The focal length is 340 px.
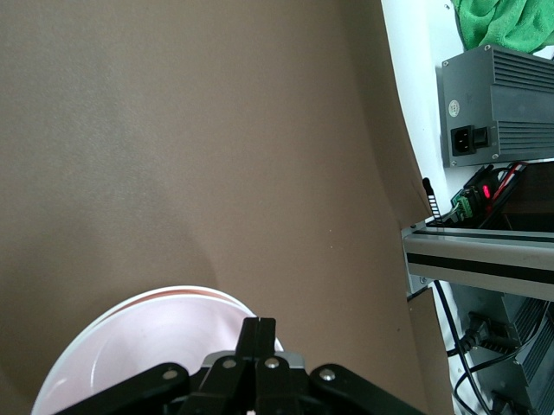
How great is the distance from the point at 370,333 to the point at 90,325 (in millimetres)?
235

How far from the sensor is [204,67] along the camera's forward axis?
233 mm

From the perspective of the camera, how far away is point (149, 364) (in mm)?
197

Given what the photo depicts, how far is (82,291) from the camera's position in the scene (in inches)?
7.66

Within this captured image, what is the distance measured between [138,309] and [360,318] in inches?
7.76

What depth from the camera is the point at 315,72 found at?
282 mm

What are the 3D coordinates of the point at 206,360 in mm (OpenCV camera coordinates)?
(-28, 56, 126)

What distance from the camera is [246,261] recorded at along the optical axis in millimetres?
248

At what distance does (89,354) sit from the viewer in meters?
0.17

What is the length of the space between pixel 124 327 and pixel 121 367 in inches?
0.92

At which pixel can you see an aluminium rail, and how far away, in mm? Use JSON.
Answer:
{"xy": [480, 254], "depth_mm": 263}

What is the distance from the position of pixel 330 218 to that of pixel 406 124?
0.15 metres

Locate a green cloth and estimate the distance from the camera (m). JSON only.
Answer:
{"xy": [511, 21], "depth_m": 0.373}

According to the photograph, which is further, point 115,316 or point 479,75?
point 479,75

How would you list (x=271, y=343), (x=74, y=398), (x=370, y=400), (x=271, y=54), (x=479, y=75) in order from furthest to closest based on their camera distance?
(x=479, y=75), (x=271, y=54), (x=74, y=398), (x=271, y=343), (x=370, y=400)

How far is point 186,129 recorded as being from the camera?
0.742 feet

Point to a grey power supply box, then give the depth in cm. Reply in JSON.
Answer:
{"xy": [502, 104], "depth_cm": 34.4}

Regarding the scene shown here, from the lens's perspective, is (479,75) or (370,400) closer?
(370,400)

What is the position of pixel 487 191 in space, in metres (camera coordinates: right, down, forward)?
(0.250, -0.024, 0.399)

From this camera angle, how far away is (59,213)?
0.19 meters
